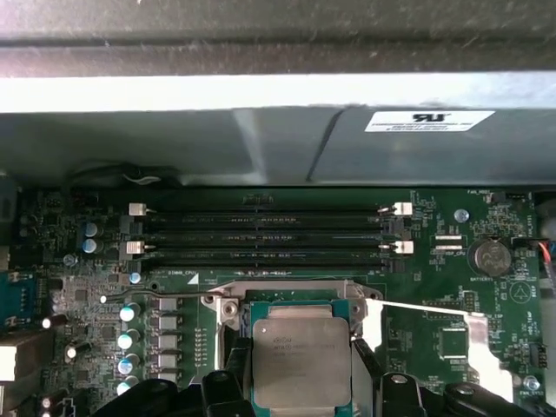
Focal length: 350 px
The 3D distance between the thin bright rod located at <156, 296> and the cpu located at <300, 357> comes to 91 mm.
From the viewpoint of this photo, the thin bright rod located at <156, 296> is 194 mm away.
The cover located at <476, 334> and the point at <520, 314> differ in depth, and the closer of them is the cover located at <476, 334>.
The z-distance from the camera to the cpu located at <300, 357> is 150 mm.
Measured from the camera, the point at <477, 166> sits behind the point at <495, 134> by 51 mm.
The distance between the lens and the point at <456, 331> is 195 mm.
